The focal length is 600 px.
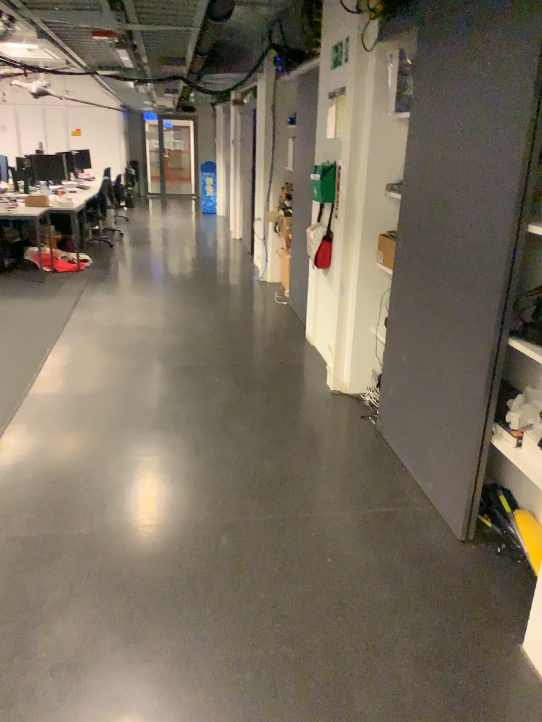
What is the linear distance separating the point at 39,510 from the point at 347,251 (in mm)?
2299

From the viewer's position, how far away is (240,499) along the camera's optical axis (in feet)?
8.75

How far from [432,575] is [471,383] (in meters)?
0.73

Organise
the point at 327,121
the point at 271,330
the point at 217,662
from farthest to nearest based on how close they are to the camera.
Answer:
1. the point at 271,330
2. the point at 327,121
3. the point at 217,662

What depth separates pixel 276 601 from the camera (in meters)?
2.08

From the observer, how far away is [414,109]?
2.72 metres

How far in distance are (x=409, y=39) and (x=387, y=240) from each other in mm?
937

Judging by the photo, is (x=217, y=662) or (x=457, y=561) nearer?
(x=217, y=662)

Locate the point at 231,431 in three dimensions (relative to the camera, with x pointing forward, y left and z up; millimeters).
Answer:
(3287, 211, -431)

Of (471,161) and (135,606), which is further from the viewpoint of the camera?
(471,161)

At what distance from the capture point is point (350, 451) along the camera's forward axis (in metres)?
3.12

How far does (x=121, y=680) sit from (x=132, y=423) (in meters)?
1.71

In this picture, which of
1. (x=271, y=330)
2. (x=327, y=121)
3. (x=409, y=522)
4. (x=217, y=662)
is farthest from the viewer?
(x=271, y=330)

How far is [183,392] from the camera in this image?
3754mm

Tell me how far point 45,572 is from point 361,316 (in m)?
2.27

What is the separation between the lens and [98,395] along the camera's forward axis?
3.68m

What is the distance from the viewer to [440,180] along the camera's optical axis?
2.50 meters

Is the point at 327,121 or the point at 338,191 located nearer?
the point at 338,191

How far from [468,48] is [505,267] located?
86 cm

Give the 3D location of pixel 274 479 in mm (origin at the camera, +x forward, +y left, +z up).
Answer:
(2838, -19, -599)

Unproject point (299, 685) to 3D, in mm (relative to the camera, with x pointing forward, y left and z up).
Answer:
(1748, -86, -970)

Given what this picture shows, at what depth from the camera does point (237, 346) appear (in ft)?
15.0

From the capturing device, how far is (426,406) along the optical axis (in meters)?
2.69
